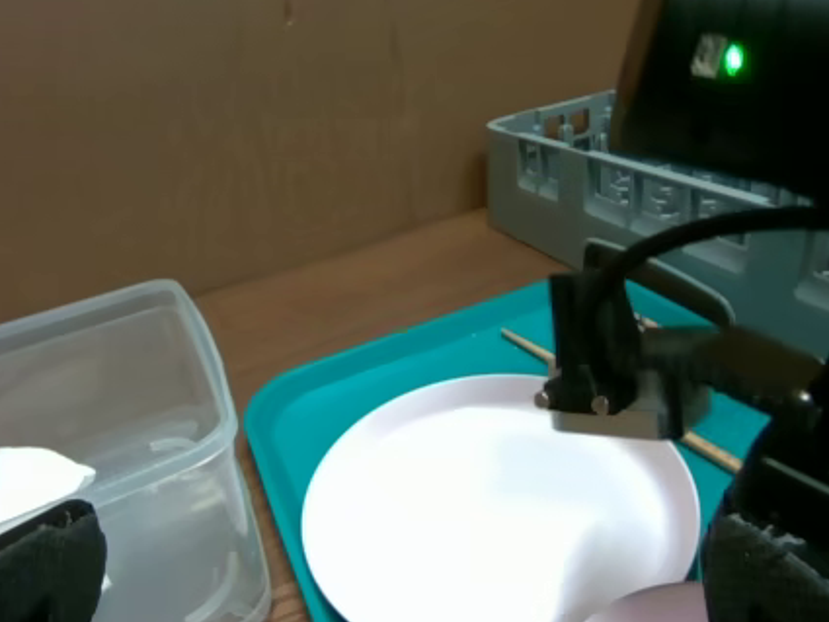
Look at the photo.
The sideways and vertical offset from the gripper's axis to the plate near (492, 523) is 41 mm to the right and 157 mm down.
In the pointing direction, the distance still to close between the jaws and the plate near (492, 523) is 162 mm.
